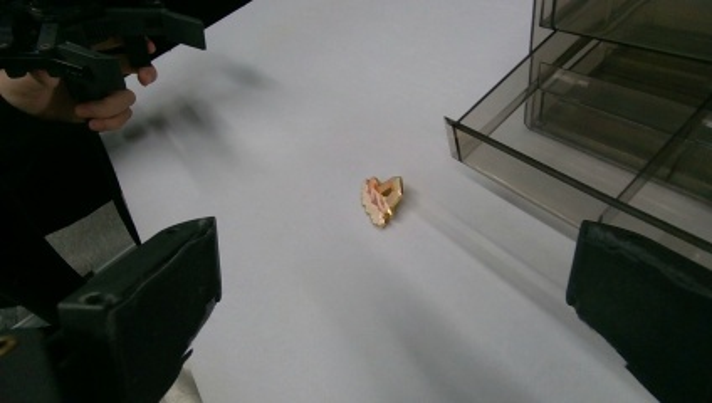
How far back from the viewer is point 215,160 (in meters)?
0.325

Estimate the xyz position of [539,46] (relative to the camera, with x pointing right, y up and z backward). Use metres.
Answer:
(0.095, 0.080, -0.186)

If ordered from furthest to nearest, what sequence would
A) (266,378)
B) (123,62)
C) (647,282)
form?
(123,62) → (266,378) → (647,282)

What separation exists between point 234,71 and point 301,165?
0.209 metres

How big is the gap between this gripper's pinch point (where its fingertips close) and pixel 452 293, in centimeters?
9.5

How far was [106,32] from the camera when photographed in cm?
31.0

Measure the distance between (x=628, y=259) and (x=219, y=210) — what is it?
0.867ft

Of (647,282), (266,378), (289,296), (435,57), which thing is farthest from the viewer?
(435,57)

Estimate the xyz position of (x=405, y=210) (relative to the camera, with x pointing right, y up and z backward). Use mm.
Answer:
(31, -6, -228)

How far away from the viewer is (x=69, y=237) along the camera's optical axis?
5.231ft

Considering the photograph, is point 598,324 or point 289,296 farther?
point 289,296

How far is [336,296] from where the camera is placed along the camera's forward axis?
207 mm

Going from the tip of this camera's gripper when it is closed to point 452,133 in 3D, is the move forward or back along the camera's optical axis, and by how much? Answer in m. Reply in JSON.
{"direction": "forward", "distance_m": 0.066}

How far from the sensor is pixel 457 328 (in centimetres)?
17.6

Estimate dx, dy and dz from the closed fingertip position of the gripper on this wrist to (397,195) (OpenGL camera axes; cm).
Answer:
(1.7, 1.0, -11.2)

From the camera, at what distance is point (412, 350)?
177 mm

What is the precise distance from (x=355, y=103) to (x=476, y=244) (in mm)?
169

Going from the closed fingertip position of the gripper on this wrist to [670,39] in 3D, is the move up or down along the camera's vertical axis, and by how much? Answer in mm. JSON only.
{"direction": "up", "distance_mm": 71}

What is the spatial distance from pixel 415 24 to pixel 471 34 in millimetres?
65

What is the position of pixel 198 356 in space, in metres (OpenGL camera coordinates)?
(-0.091, -0.090, -0.211)

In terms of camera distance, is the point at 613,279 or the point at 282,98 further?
the point at 282,98

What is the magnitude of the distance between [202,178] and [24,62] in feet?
0.445

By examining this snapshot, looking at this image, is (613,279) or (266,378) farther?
(266,378)

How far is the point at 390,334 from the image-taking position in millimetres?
185

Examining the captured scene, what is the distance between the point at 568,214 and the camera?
0.509ft

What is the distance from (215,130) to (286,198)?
140mm

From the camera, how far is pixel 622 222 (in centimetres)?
13.0
